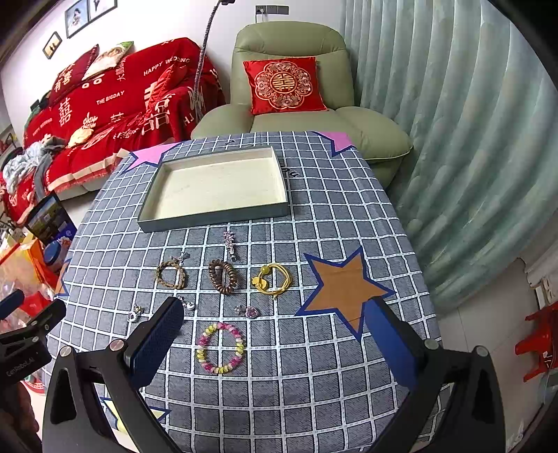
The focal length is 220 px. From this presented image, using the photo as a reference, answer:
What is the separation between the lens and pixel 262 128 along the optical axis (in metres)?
0.86

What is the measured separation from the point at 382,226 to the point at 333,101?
1.05 m

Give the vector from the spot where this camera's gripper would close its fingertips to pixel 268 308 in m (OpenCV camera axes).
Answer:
(-0.008, 0.062, 0.163)

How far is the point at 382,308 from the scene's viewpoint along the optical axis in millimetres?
90

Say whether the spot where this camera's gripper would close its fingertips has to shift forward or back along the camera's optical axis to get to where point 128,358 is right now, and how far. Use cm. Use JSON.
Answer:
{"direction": "back", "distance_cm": 7.0}

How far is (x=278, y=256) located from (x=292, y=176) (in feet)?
0.70

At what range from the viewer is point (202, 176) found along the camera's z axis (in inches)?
18.56

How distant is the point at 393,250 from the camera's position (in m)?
0.35

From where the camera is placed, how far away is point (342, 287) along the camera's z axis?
309 mm

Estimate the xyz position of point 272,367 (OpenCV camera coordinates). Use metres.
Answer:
(-0.002, 0.167, 0.242)

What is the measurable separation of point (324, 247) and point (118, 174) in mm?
628

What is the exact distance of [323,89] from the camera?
1.00 meters

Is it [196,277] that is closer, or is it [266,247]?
[196,277]

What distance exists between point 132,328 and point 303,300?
0.896 feet

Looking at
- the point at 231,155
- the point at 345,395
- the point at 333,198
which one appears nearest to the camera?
the point at 345,395

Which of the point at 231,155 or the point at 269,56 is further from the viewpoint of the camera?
the point at 269,56

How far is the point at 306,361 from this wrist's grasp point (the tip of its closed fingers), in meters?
0.17

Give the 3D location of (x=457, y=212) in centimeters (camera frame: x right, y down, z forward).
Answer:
(65.9, -9.2, 55.6)

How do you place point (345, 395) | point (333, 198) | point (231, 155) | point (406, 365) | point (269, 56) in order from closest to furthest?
point (406, 365) → point (345, 395) → point (333, 198) → point (231, 155) → point (269, 56)

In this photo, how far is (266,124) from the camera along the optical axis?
2.914 ft

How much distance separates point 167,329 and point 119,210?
1.565 feet

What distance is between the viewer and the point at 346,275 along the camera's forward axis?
1.055 feet

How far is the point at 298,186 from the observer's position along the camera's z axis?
1.463 feet

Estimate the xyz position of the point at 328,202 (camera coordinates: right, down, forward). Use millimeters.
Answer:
(111, -71, 417)

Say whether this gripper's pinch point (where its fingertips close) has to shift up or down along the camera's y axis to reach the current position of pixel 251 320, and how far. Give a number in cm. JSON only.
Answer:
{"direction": "down", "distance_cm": 7.7}

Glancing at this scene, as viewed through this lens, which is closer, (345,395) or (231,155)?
(345,395)

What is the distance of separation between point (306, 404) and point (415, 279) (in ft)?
0.86
